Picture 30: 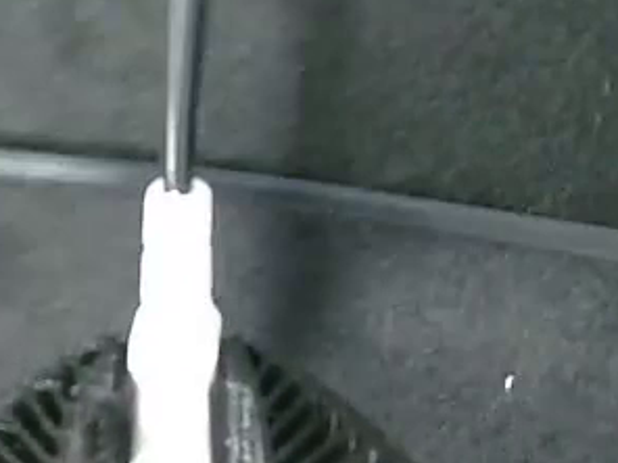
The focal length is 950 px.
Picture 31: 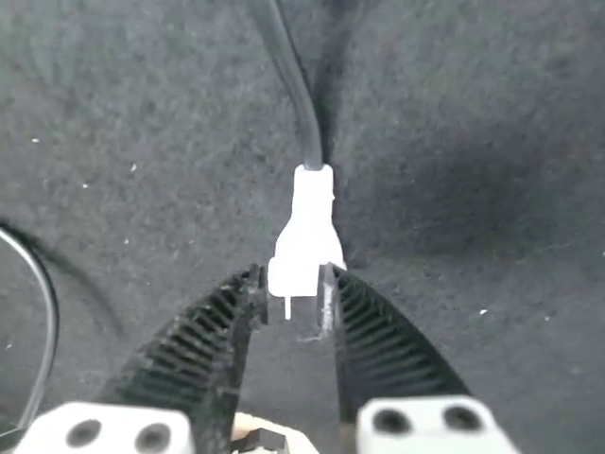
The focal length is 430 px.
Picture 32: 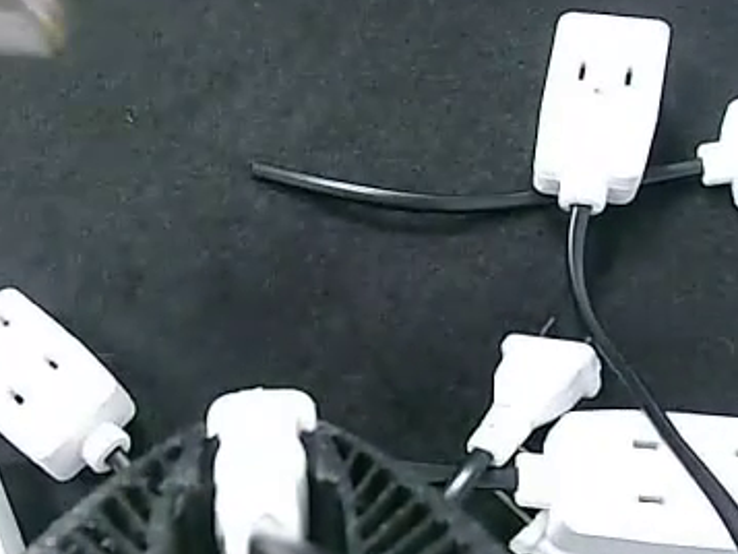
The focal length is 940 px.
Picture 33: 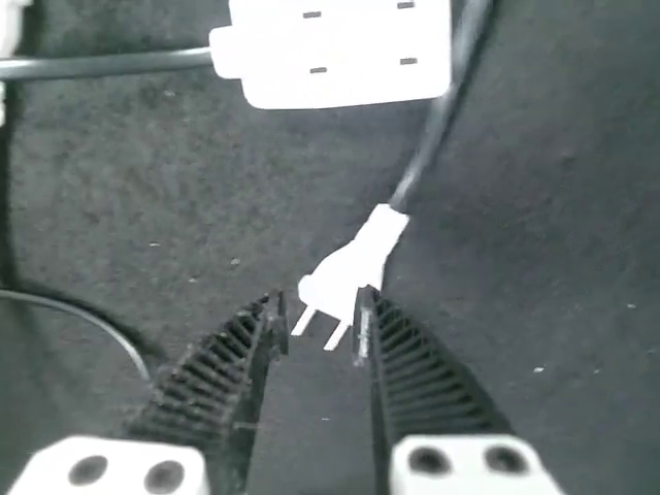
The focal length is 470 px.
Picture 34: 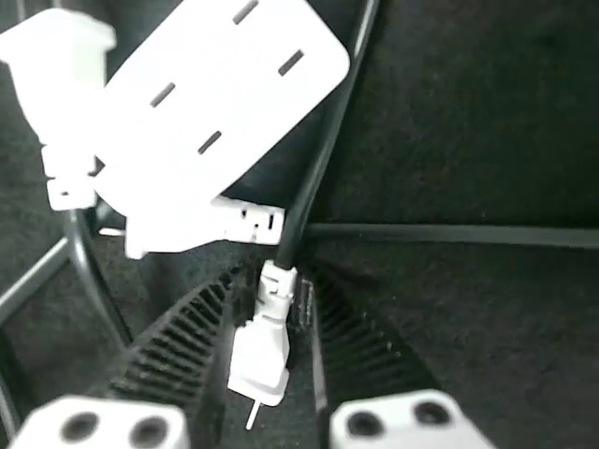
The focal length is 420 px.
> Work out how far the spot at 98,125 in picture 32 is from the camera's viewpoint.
289 mm
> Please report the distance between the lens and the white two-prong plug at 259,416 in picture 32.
132 mm
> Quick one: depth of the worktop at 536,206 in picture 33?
143 mm
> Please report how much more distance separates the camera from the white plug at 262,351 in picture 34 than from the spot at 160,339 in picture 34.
32 mm
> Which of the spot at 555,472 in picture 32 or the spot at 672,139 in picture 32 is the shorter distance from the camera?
the spot at 555,472 in picture 32
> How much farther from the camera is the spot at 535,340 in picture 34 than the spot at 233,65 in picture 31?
22 mm
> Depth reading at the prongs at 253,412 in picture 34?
140 mm
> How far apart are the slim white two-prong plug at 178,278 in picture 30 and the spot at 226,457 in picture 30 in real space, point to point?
25 mm
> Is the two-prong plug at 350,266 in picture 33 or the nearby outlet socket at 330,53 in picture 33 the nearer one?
the nearby outlet socket
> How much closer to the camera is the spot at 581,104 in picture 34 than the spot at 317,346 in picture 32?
150 mm
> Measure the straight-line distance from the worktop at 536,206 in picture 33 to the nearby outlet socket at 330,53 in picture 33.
79 mm
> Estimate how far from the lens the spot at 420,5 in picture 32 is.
303 mm
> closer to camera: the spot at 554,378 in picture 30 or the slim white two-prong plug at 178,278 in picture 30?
the slim white two-prong plug at 178,278 in picture 30
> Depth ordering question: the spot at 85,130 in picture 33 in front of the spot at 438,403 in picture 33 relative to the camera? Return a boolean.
false
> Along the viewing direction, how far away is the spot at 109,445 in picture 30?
117 mm
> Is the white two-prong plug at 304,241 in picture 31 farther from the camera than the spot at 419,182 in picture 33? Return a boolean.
false
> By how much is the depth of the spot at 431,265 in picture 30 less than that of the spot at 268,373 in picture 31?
23 mm
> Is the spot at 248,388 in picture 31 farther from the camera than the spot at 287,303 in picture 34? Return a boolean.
true
